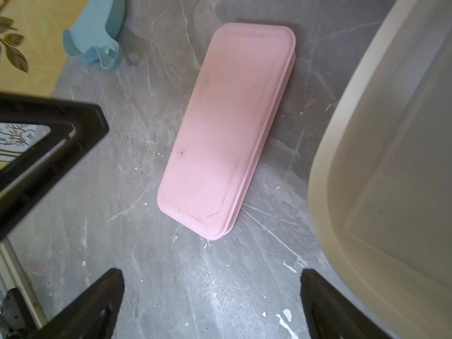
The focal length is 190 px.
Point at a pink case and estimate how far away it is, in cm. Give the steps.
Position in the image: (248, 62)
Endpoints: (185, 111), (265, 139)
Size in pixels = √((265 - 185)² + (139 - 111)²) = 85 px
True size ≈ 9.1 cm
Distance = focal length × true size / size in pixels = 190 × 9.1 / 85 = 20.3 cm
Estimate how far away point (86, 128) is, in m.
0.102
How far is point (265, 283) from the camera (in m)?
0.189
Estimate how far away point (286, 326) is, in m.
0.178
